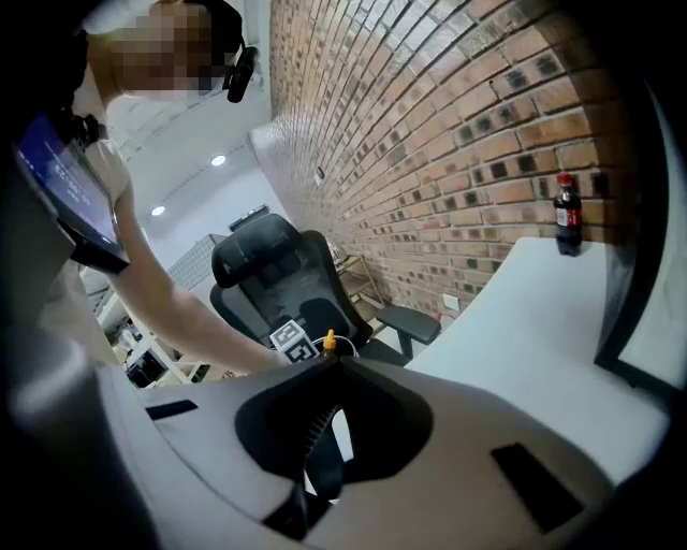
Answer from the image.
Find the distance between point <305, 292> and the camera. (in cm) 60.2
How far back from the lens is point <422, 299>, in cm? 92.5
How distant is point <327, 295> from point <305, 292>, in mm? 88
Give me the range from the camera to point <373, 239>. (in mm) 1089
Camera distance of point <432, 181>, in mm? 463
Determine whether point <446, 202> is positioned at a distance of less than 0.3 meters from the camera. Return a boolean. false
